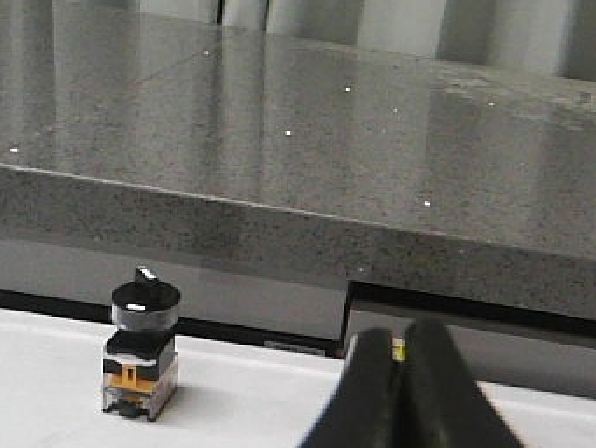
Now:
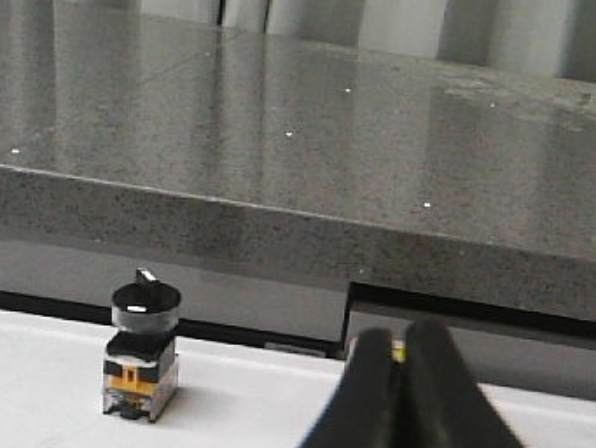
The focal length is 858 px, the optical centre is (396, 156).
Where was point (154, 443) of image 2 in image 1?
[153, 442]
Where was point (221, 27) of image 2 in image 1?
[220, 26]
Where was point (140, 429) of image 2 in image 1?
[139, 428]
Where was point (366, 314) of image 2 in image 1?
[365, 312]
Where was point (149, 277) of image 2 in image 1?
[148, 276]
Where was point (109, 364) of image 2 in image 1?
[108, 363]
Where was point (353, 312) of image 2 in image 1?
[353, 311]
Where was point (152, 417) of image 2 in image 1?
[152, 415]
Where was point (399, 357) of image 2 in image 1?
on the gripper
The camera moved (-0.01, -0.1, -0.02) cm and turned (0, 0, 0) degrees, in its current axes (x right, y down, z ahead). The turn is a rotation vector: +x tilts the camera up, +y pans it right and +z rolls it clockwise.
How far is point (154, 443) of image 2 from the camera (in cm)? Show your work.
In image 1: (153, 442)
Lens distortion: small
Corrected for the turn = (153, 442) rotated by (0, 0, 0) degrees = (153, 442)
Parallax in x = 153 - 154 = -1 px, too small to triangulate
Depth ≈ 43.9 cm
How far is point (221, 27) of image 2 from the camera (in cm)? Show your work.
In image 1: (220, 26)
Lens distortion: small
Corrected for the turn = (220, 26) rotated by (0, 0, 0) degrees = (220, 26)
Parallax in x = 220 - 221 = -1 px, too small to triangulate
Depth ≈ 113.4 cm
